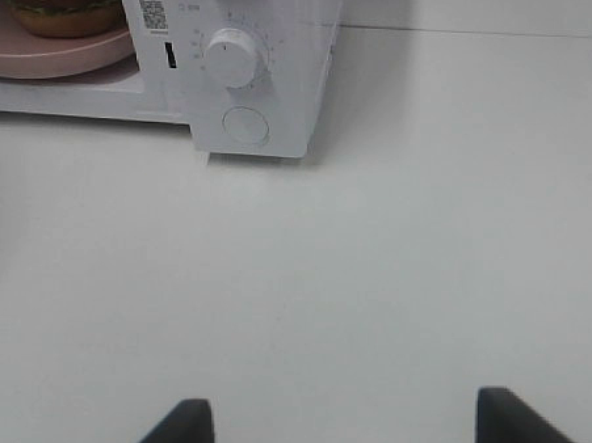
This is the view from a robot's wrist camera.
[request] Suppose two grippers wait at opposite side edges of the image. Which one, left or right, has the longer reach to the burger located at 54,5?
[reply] right
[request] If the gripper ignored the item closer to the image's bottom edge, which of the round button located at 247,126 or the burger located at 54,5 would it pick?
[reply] the burger
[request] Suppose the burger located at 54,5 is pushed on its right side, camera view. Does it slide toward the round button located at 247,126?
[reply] no
